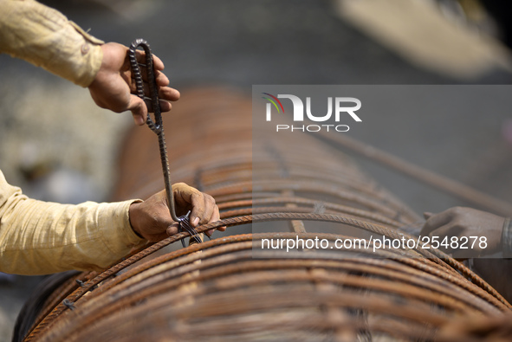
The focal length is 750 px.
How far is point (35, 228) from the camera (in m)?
1.04
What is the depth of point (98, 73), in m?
0.92
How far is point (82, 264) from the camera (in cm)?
105.5
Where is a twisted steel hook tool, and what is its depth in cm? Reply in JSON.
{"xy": [158, 127], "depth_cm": 97.1}
